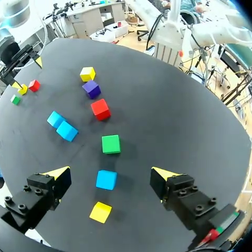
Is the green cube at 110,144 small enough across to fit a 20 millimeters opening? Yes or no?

no

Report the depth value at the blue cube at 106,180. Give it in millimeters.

175 millimeters, roughly.

